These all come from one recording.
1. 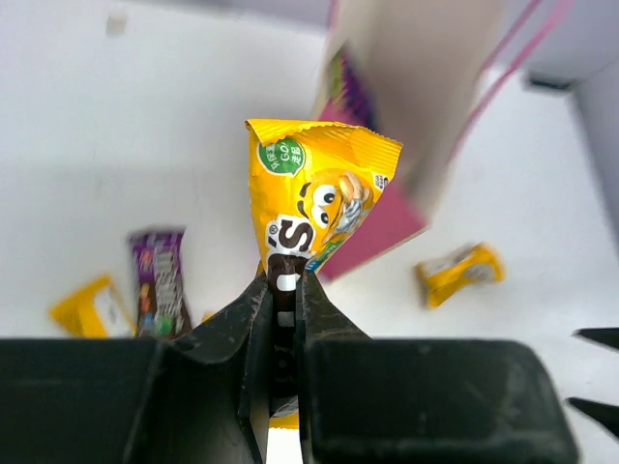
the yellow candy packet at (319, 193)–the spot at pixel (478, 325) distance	0.496 m.
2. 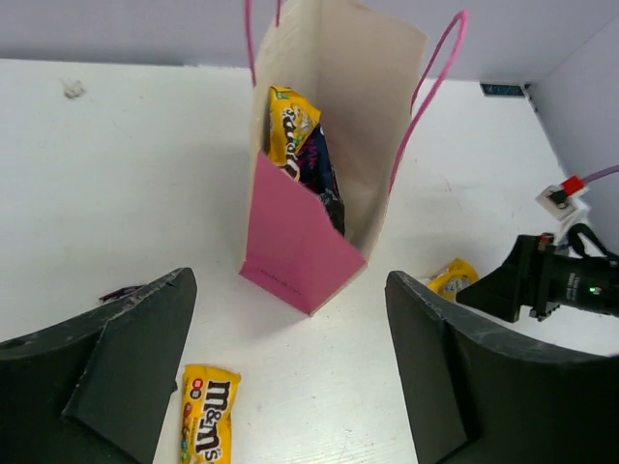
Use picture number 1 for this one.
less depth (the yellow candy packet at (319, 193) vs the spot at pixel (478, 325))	The yellow candy packet at (319, 193).
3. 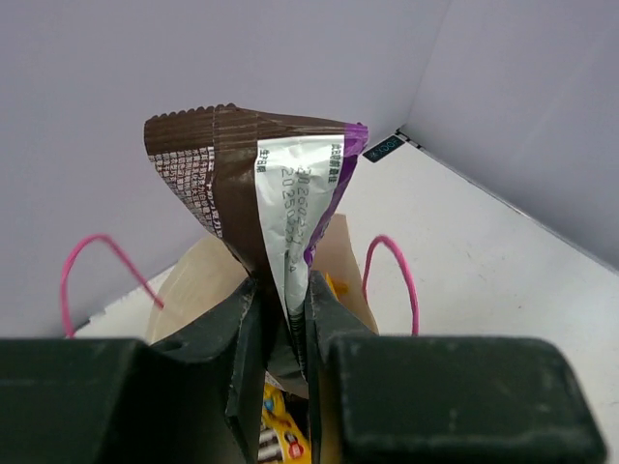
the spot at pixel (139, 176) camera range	0.434 m.
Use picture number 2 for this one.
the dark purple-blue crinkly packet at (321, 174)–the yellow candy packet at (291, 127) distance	0.057 m.
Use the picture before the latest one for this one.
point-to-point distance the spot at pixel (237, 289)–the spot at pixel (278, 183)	0.240 m.
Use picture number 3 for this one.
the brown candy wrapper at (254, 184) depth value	0.099 m.
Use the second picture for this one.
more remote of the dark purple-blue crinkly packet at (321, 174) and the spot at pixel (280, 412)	The spot at pixel (280, 412).
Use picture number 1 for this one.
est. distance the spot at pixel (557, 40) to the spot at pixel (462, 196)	0.354 m.
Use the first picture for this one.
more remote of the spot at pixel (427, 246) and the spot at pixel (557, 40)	The spot at pixel (557, 40).
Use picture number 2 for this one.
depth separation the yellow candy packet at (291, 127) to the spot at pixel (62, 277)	0.074 m.
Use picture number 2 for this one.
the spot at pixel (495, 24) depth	0.634 m.
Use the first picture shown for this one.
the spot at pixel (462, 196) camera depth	0.600 m.
